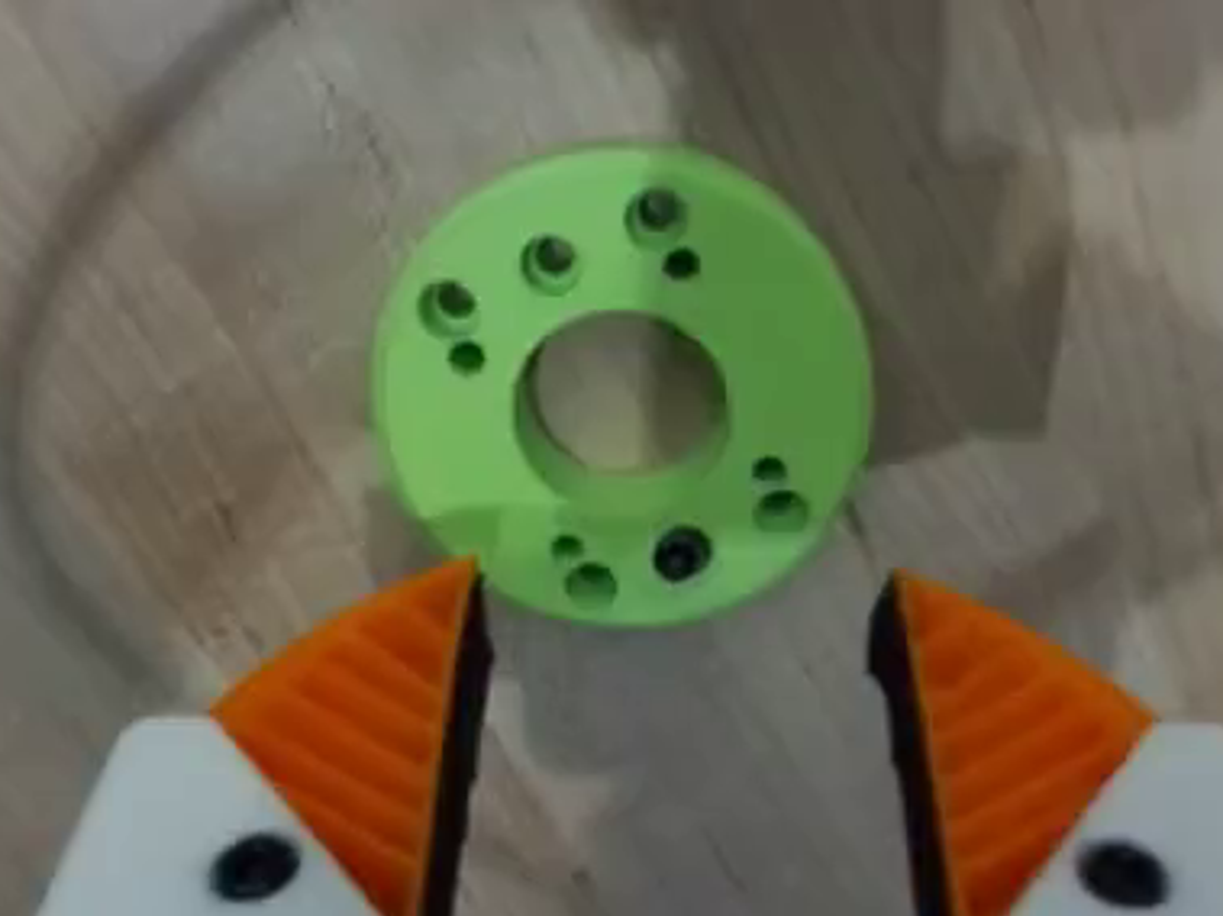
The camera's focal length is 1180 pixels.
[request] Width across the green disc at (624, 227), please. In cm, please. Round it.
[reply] Close to 9 centimetres.
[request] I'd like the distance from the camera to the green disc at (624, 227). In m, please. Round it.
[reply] It's about 0.19 metres away.
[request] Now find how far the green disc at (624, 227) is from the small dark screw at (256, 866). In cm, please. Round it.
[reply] It comes to 11 centimetres.
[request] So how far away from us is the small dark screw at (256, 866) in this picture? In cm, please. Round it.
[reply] Depth: 15 centimetres.
